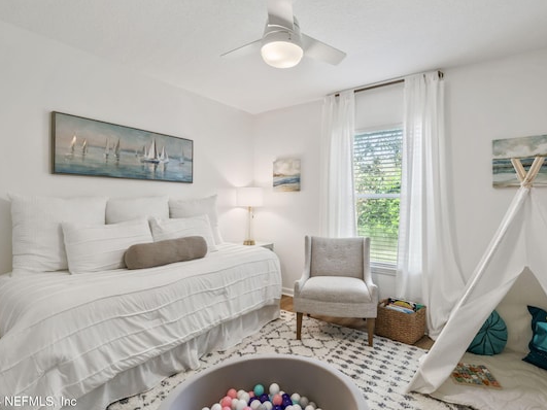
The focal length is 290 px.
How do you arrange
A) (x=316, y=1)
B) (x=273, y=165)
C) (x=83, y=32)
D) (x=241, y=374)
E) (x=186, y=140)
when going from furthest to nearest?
(x=273, y=165) → (x=186, y=140) → (x=83, y=32) → (x=316, y=1) → (x=241, y=374)

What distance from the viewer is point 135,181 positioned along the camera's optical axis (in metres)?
3.09

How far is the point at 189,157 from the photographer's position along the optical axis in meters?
3.56

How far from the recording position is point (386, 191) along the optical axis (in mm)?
3252

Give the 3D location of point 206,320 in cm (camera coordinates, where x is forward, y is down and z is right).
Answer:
(233, 90, -51)

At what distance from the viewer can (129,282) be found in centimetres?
199

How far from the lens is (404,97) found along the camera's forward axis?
9.77 feet

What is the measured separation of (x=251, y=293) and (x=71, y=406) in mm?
1425

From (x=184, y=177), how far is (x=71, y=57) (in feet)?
4.84

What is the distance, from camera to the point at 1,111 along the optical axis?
230 cm

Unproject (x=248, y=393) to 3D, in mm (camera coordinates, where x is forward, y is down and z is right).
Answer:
(1556, 983, -124)

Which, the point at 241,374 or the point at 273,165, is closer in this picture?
the point at 241,374

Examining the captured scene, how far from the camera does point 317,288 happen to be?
2611 mm

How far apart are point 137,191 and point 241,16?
196 cm

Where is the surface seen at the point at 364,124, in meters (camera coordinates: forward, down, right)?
(3.34, -0.95, 1.07)

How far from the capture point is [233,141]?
13.5ft

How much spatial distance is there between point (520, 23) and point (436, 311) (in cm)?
246

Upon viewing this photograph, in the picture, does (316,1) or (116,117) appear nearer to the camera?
(316,1)

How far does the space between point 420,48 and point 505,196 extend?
4.95 feet

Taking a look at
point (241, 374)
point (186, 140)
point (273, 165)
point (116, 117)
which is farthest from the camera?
point (273, 165)

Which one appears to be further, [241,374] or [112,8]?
[112,8]

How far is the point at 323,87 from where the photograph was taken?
3.31 metres

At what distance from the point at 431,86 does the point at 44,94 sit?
3.43 m
